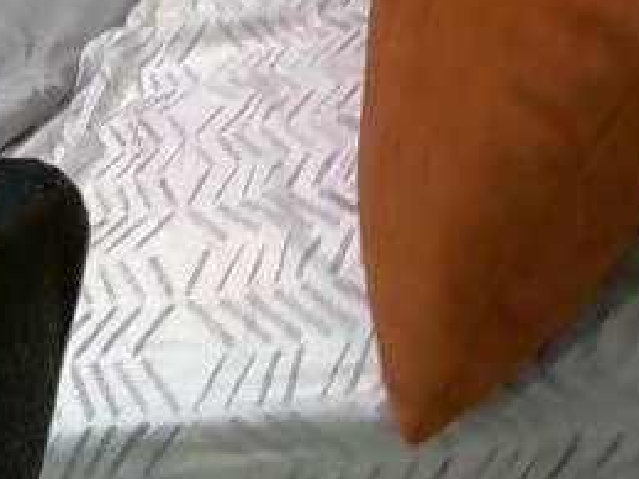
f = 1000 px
Prompt: Hey, which is nearer the camera, point (571, 339) or point (196, 43)?
Response: point (571, 339)

Prompt: Estimate how far from the lens point (410, 235) is.
Response: 0.418 meters

Prompt: From where this photo was taken, how far away is point (615, 3)?
Response: 0.315 meters

Prompt: What's the distance from my viewpoint to point (141, 354)?
Response: 0.536 meters

Prompt: Give the depth of point (489, 102) relative to the camera.
Response: 0.361 meters

Prompt: Can you measure point (141, 354) to point (571, 339)?
Response: 0.221 meters

